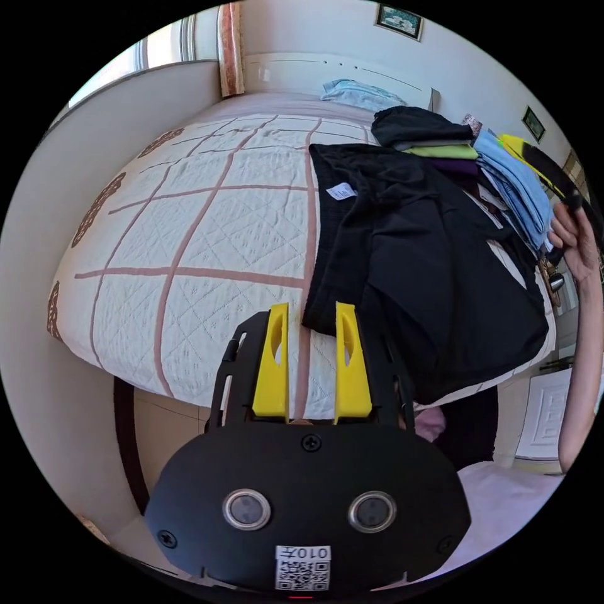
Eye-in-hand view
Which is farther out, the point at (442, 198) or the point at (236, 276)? The point at (442, 198) is more distant.
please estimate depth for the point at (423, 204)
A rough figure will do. Around 252 millimeters.
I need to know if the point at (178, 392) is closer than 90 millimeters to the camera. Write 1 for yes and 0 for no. 0
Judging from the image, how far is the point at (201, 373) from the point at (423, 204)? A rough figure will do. The distance is about 458 millimeters.
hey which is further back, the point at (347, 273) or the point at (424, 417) That's the point at (424, 417).
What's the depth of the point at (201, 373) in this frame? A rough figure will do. It's 202 millimeters away.
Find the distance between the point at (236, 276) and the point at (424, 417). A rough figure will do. 738 millimeters or so.
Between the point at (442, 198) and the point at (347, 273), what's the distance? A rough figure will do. About 359 millimeters apart.
